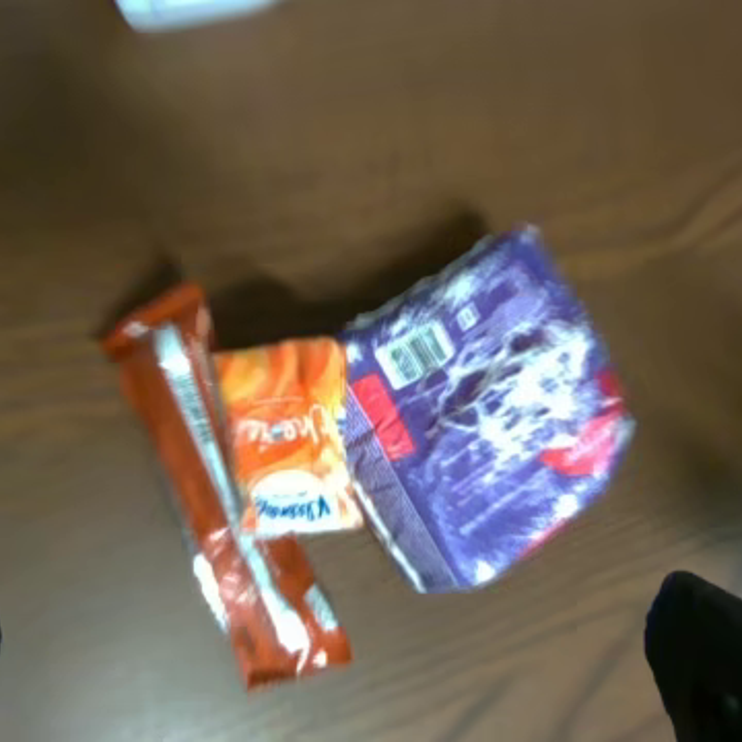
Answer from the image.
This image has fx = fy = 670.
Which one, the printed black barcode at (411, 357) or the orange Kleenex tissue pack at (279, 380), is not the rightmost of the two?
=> The orange Kleenex tissue pack
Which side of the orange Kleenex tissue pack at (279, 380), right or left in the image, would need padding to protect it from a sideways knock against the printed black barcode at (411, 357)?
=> Right
